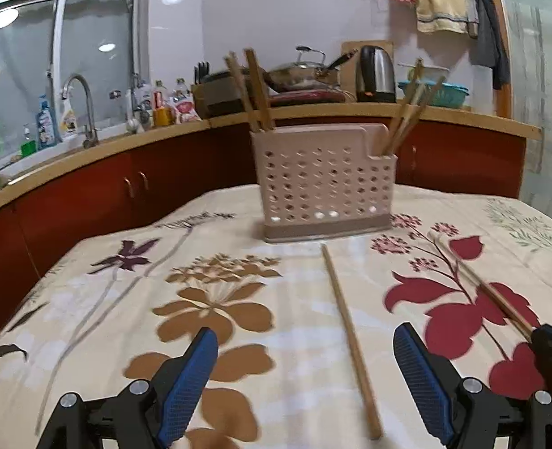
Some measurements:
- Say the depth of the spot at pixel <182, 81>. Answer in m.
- I'd say 1.271m.
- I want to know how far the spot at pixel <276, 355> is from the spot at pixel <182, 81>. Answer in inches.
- Looks like 58.1in.
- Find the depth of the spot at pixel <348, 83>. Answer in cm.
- The spot at pixel <348, 83> sits about 116.8cm away.
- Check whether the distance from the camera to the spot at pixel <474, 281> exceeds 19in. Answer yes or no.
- no
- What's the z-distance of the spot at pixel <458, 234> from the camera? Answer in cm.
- The camera is 34.1cm from the spot at pixel <458, 234>.
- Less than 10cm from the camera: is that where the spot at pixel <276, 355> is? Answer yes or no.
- no
